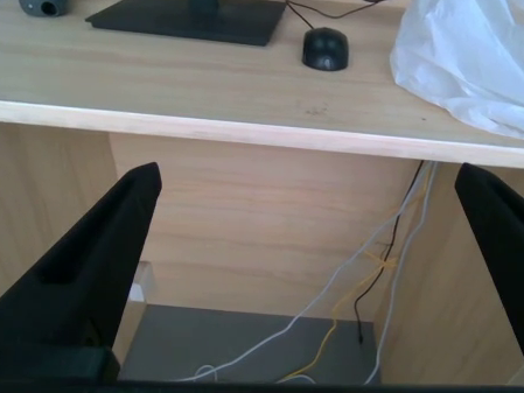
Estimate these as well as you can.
the mouse how wide
A: 0.09 m
B: 0.05 m
C: 0.01 m
D: 0.02 m
B
Need depth of the monitor stand from the camera.
A: 0.95 m
B: 0.49 m
B
What's the range from the camera to the mouse?
A: 1.20 m
B: 0.40 m
C: 0.69 m
B
